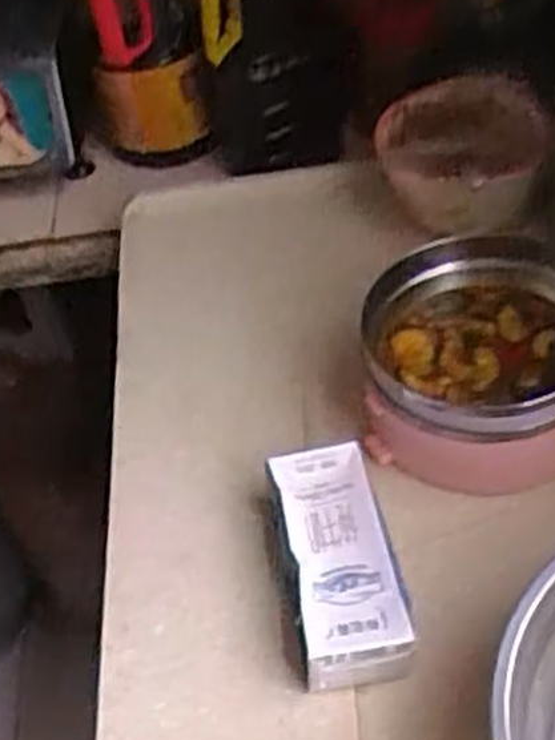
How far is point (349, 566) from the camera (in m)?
0.523
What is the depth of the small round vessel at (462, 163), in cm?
69.0
